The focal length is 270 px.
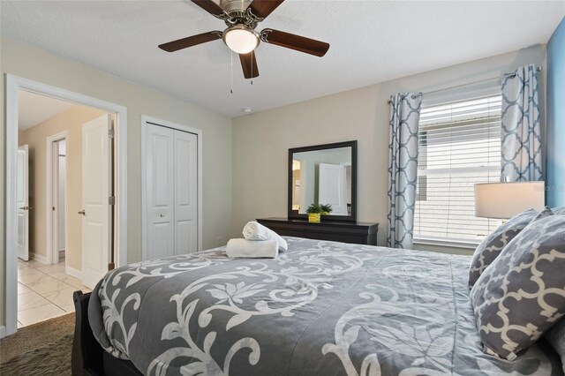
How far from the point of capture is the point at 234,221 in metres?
4.69

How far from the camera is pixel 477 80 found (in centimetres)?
272

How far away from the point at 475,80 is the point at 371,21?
140 cm

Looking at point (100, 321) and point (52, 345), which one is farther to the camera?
point (52, 345)

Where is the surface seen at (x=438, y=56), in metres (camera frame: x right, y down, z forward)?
(1.52, -1.28, 2.66)

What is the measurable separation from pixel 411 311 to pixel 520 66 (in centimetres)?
283

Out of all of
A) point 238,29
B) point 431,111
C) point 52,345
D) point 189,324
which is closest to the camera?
point 189,324

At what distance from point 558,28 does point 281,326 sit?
9.98 feet

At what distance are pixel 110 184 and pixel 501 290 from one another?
3608 millimetres

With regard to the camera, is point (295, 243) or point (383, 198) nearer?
point (295, 243)

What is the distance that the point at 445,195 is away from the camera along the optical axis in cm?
296

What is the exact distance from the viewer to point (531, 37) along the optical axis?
232cm

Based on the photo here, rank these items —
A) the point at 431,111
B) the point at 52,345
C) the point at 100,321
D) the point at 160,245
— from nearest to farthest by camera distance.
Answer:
the point at 100,321 < the point at 52,345 < the point at 431,111 < the point at 160,245

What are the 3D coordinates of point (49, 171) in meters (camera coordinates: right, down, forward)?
(-3.89, -0.27, 4.55)

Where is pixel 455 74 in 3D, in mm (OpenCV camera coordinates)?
(1801, -1184, 2842)

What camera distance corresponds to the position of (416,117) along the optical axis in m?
2.97

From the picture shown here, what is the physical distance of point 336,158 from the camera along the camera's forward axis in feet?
11.8

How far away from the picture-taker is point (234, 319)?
918 millimetres

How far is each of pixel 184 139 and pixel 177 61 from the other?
1.37m

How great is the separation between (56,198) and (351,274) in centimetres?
526

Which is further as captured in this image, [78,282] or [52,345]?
[78,282]

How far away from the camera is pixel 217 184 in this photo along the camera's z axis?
4469 millimetres

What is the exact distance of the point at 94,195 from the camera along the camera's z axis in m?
3.42
